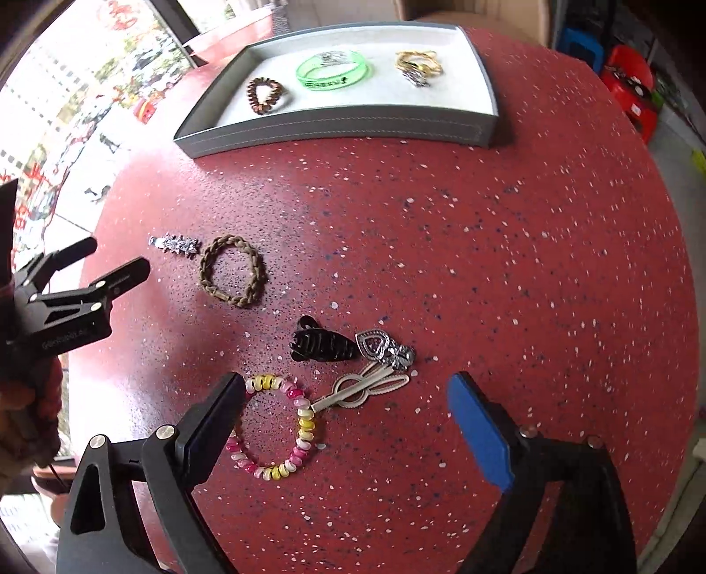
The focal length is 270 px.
real length of the charm located at (376, 345):
4 centimetres
the grey tray located at (435, 116) / the black hair clip located at (317, 343) distance:
19 centimetres
